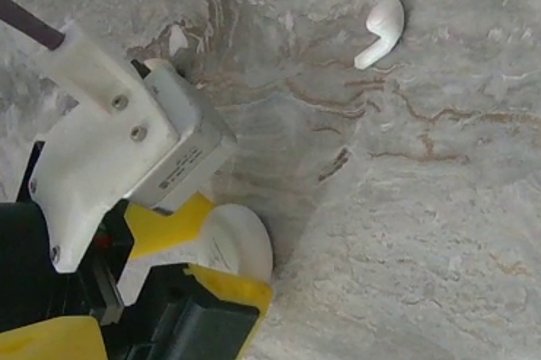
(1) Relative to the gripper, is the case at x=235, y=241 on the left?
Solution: yes
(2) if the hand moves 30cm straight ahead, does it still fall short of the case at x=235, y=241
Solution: no
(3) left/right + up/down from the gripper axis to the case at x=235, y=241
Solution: left: 5.9cm, down: 9.8cm
